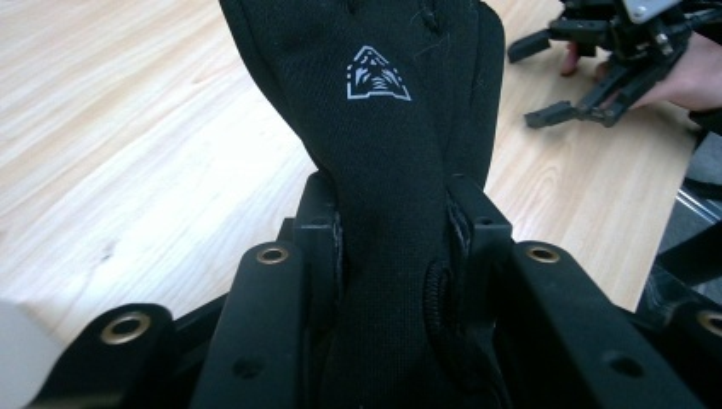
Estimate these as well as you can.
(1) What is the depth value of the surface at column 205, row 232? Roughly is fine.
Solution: 11 in.
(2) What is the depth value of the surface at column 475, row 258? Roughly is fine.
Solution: 3 in.
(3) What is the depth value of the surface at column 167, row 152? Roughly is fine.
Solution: 11 in.
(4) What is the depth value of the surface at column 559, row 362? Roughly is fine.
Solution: 2 in.
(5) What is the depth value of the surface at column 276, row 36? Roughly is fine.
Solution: 4 in.
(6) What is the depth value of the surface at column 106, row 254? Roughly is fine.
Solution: 10 in.
